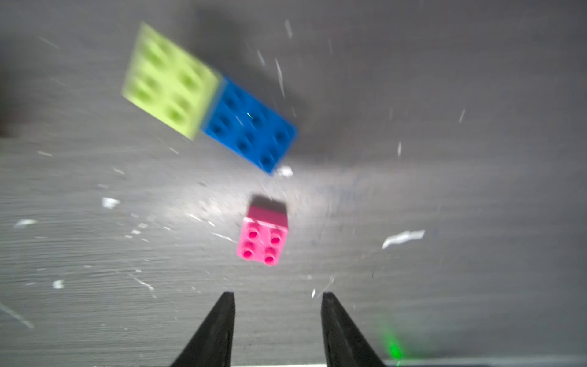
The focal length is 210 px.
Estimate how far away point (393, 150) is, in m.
0.143
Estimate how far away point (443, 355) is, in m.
0.223
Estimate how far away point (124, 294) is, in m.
0.190
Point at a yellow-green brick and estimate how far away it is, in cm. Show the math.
Position in the image: (172, 84)
Edges: (147, 112), (186, 52)
Size in pixels = sqrt((186 - 147)^2 + (112 - 52)^2) = 72 px
True size ≈ 3.1 cm
Distance from the camera = focal length * true size / size in pixels = 210 * 3.1 / 72 = 9.0 cm
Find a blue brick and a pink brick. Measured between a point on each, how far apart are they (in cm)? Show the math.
Blue brick: pixel (243, 125), depth ≈ 11.6 cm
Pink brick: pixel (263, 233), depth ≈ 14.4 cm
Difference across the image ≈ 6.4 cm
Depth difference = 14.4 - 11.6 = 2.8 cm
Distance = sqrt(difference across the image^2 + depth difference^2) = sqrt(6.4^2 + 2.8^2) = 7.0 cm
